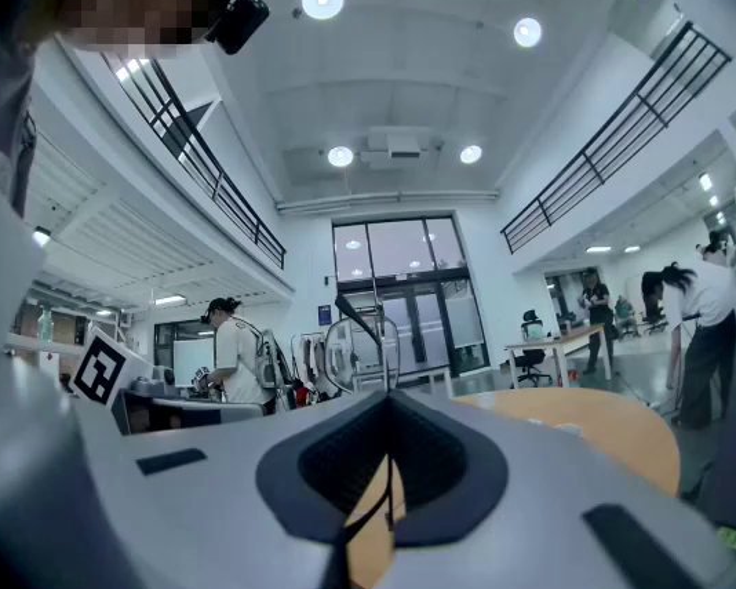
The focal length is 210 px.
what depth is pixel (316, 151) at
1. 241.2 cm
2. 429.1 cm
2
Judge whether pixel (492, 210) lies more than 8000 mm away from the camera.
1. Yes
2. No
2
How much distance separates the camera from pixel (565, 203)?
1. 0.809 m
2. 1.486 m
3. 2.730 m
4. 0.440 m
3
